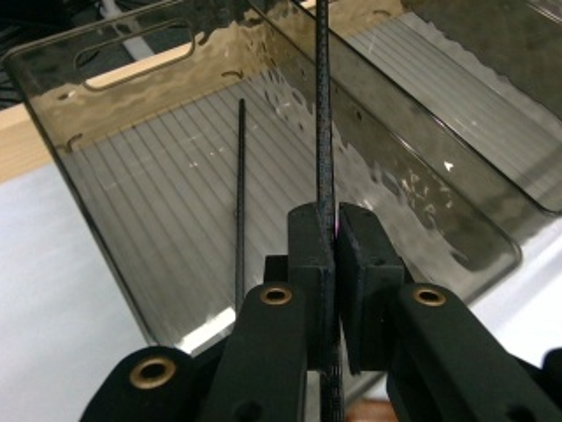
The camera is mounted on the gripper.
The surface at column 383, row 273 appears at a camera distance of 7.6 cm.
The camera sees the surface at column 79, row 340 at a depth of 22.1 cm.
How much farther the surface at column 232, row 76 is than the surface at column 378, row 92 from the camera: 9.6 cm.
From the viewpoint of this photo, the surface at column 352, row 115 is 22.8 cm away.
